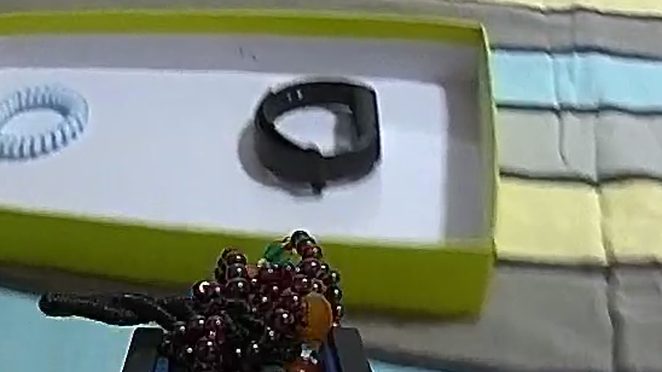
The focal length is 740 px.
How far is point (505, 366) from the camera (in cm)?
22.4
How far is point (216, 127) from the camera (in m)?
0.34
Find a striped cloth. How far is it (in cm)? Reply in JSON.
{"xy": [650, 366], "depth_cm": 21.1}
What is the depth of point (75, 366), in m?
0.24
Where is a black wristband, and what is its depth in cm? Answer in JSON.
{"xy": [301, 164], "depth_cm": 29.7}
